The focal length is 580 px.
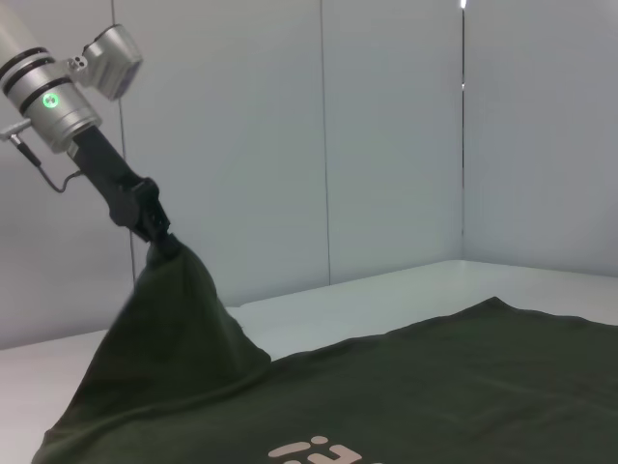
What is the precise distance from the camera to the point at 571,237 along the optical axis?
1134 mm

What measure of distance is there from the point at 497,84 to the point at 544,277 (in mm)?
423

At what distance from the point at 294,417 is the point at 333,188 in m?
0.68

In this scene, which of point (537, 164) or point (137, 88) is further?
point (537, 164)

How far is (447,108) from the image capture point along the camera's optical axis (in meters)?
1.30

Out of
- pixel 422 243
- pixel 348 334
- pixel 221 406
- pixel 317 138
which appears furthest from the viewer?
pixel 422 243

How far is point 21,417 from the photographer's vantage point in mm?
555

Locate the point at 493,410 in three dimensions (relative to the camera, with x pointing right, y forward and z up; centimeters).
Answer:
(15.6, 51.2, -15.4)

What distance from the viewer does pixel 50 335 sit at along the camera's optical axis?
0.84 meters

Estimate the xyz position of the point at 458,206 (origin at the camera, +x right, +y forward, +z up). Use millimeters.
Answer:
(330, 1347, 62)

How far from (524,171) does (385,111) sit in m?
0.31

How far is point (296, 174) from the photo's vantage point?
108.3 centimetres

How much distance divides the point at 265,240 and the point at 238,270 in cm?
7.4

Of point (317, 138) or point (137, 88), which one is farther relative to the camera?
point (317, 138)

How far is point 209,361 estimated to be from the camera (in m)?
0.59

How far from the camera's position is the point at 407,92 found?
1223 millimetres

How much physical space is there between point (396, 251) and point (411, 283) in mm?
161

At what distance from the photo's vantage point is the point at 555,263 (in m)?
1.17

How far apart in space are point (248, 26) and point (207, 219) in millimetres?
335

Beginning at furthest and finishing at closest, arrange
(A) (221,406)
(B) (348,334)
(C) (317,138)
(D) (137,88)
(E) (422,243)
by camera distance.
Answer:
1. (E) (422,243)
2. (C) (317,138)
3. (D) (137,88)
4. (B) (348,334)
5. (A) (221,406)

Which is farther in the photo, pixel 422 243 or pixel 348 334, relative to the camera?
pixel 422 243

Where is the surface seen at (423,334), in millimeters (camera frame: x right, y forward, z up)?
(139, 751, -130)

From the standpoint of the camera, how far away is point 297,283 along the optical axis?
1.10 m
